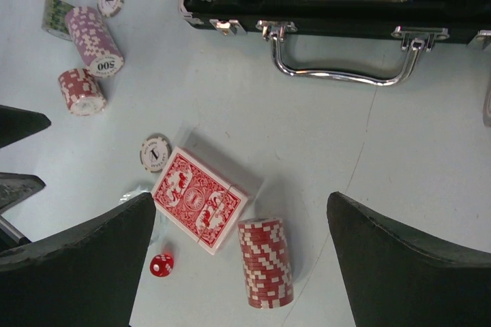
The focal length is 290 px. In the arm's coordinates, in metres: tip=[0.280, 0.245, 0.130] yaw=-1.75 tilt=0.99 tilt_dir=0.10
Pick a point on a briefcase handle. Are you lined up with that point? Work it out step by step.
Briefcase handle: at (419, 37)
Spot straight below the gripper: (295, 190)
Gap right in the picture ≈ 0.097 m
Gap up in the picture ≈ 0.105 m
Picture right, in the arm's axes = (cos(yaw), sin(yaw)) = (cos(-1.75), sin(-1.75)) = (-0.178, -0.984)
Picture up, in the arm's axes = (-sin(yaw), cos(yaw)) = (0.984, -0.178)
Move = gap right × picture right + gap up × picture up = 0.097 × (-0.178, -0.984) + 0.105 × (0.984, -0.178) = (0.086, -0.114) m
Goal = tip + move = (0.280, 0.245) + (0.086, -0.114) = (0.366, 0.131) m
Length of the move = √(0.086² + (-0.114)²) = 0.143 m
Lined up (within 0.02 m)? 0.143 ≥ 0.02, so no
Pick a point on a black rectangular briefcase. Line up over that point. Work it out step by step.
Black rectangular briefcase: at (483, 24)
Spot straight below the gripper: (295, 190)
Gap right in the picture ≈ 0.130 m
Gap up in the picture ≈ 0.105 m
Picture right, in the arm's axes = (cos(yaw), sin(yaw)) = (cos(-1.75), sin(-1.75)) = (-0.178, -0.984)
Picture up, in the arm's axes = (-sin(yaw), cos(yaw)) = (0.984, -0.178)
Move = gap right × picture right + gap up × picture up = 0.130 × (-0.178, -0.984) + 0.105 × (0.984, -0.178) = (0.080, -0.147) m
Goal = tip + move = (0.280, 0.245) + (0.080, -0.147) = (0.360, 0.098) m
Length of the move = √(0.080² + (-0.147)²) = 0.167 m
Lined up before the move (within 0.02 m)? 0.167 ≥ 0.02, so no
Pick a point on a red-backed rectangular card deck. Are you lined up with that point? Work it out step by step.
Red-backed rectangular card deck: at (198, 199)
Spot straight below the gripper: (295, 190)
Gap right in the picture ≈ -0.087 m
Gap up in the picture ≈ -0.009 m
Picture right, in the arm's axes = (cos(yaw), sin(yaw)) = (cos(-1.75), sin(-1.75)) = (-0.178, -0.984)
Picture up, in the arm's axes = (-sin(yaw), cos(yaw)) = (0.984, -0.178)
Move = gap right × picture right + gap up × picture up = -0.087 × (-0.178, -0.984) + (-0.009) × (0.984, -0.178) = (0.007, 0.087) m
Goal = tip + move = (0.280, 0.245) + (0.007, 0.087) = (0.287, 0.332) m
Length of the move = √(0.007² + 0.087²) = 0.087 m
Lined up (within 0.02 m)? 0.087 ≥ 0.02, so no
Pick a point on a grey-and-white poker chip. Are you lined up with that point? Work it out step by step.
Grey-and-white poker chip: at (156, 150)
Spot straight below the gripper: (295, 190)
Gap right in the picture ≈ -0.147 m
Gap up in the picture ≈ 0.042 m
Picture right, in the arm's axes = (cos(yaw), sin(yaw)) = (cos(-1.75), sin(-1.75)) = (-0.178, -0.984)
Picture up, in the arm's axes = (-sin(yaw), cos(yaw)) = (0.984, -0.178)
Move = gap right × picture right + gap up × picture up = -0.147 × (-0.178, -0.984) + 0.042 × (0.984, -0.178) = (0.067, 0.137) m
Goal = tip + move = (0.280, 0.245) + (0.067, 0.137) = (0.347, 0.382) m
Length of the move = √(0.067² + 0.137²) = 0.153 m
Lined up (within 0.02 m)? 0.153 ≥ 0.02, so no
